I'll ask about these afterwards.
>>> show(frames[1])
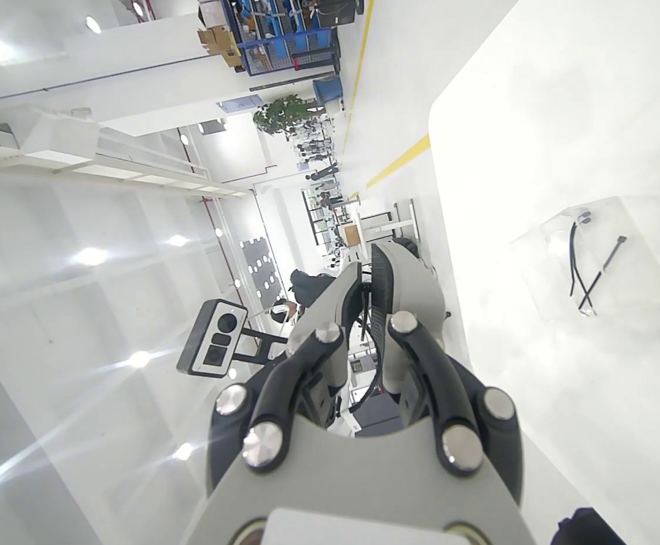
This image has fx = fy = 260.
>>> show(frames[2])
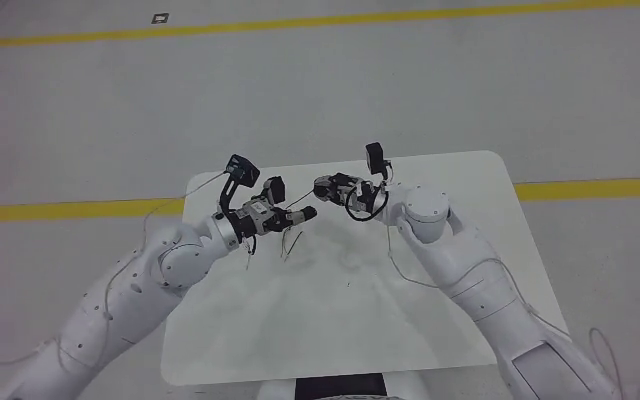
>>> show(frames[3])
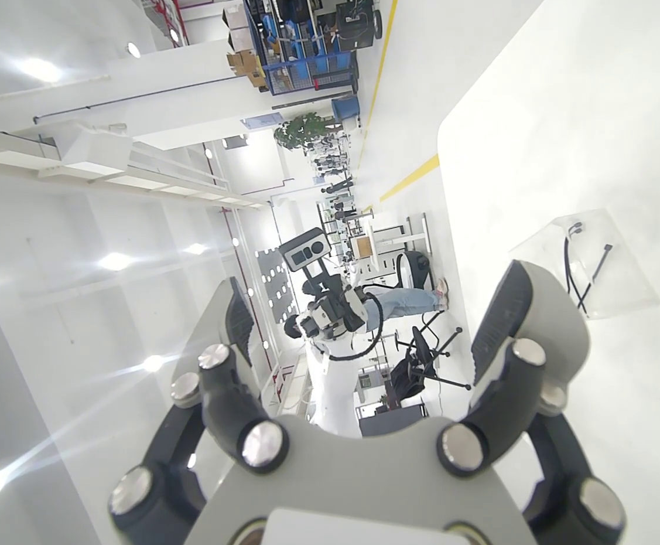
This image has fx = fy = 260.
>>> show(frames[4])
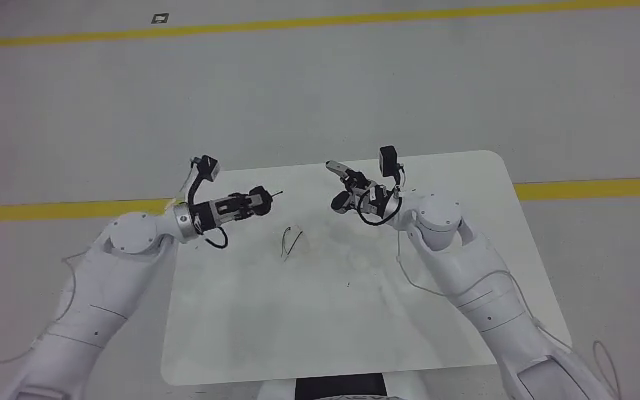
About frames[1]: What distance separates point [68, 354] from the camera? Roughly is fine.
13 feet

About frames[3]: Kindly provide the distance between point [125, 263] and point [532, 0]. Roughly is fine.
18 feet

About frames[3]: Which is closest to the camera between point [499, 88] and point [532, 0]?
point [499, 88]

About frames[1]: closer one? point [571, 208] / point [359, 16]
point [571, 208]

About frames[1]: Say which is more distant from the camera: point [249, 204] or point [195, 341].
point [249, 204]

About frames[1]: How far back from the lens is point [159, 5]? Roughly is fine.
17 feet

